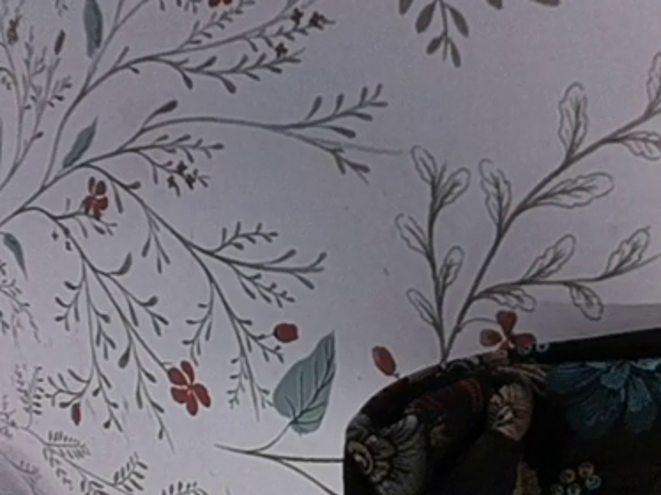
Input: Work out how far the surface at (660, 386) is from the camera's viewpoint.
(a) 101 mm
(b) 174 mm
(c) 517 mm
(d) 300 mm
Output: (a)
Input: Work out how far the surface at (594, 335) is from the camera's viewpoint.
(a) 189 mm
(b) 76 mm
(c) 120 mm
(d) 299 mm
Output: (c)
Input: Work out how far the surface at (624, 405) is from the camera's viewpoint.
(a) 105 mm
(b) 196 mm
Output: (a)
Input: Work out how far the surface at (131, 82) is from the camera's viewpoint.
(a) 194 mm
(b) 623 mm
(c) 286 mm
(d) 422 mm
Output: (a)
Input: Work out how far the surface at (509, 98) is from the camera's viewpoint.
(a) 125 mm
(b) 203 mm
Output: (a)
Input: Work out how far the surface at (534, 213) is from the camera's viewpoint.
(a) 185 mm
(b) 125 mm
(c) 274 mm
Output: (b)
